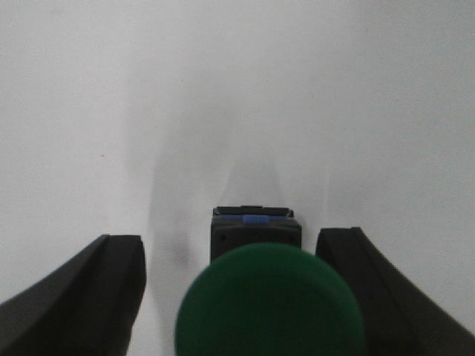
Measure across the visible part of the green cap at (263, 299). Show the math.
Physical span: about 3.6 cm
Edges: (184, 299), (355, 299)
Apparent span = 355 - 184 = 171 px
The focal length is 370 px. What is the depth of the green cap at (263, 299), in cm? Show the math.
Distance = focal length * physical span / apparent span = 370 * 3.6 / 171 = 7.8 cm
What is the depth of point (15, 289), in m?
0.157
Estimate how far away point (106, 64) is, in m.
0.156
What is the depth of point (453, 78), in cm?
15.3
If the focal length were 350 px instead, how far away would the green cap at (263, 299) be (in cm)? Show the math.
Distance = focal length * physical span / apparent span = 350 * 3.6 / 171 = 7.4 cm
